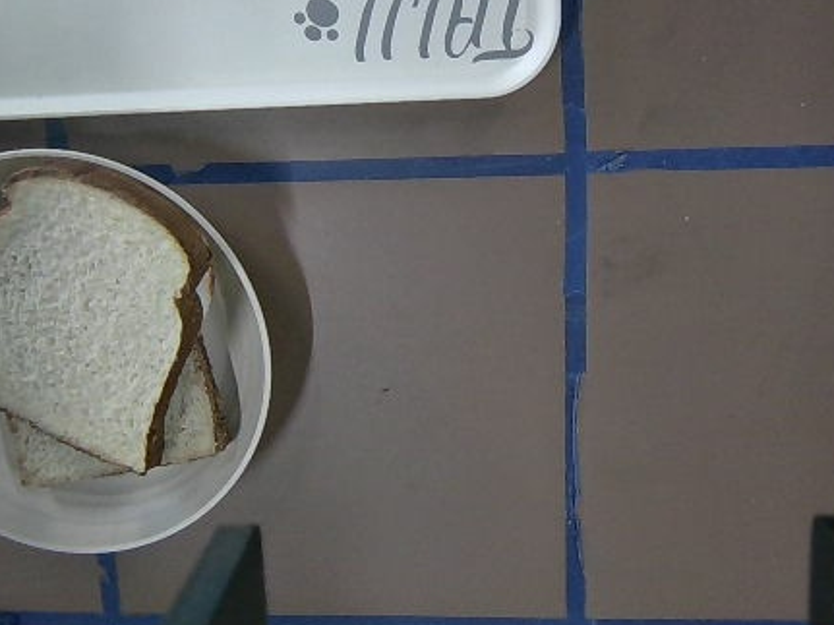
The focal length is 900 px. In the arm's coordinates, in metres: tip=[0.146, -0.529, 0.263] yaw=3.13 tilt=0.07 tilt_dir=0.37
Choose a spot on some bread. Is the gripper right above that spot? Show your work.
Bread: at (80, 314)
Where the gripper would land: (529, 270)
Gap right in the image ≈ -0.201 m
Gap up in the image ≈ -0.011 m
Image right, in the arm's axes = (cos(yaw), sin(yaw)) = (cos(3.13), sin(3.13)) = (-1.000, 0.012)
Image up, in the arm's axes = (-sin(yaw), cos(yaw)) = (-0.012, -1.000)
Move = gap right · image right + gap up · image up = -0.201 · (-1.000, 0.012) + (-0.011) · (-0.012, -1.000) = (0.201, 0.009) m
Goal = tip + move = (0.146, -0.529) + (0.201, 0.009) = (0.347, -0.520) m
Length of the move = √(0.201² + 0.009²) = 0.201 m
Lined up (within 0.02 m)? 0.201 ≥ 0.02, so no
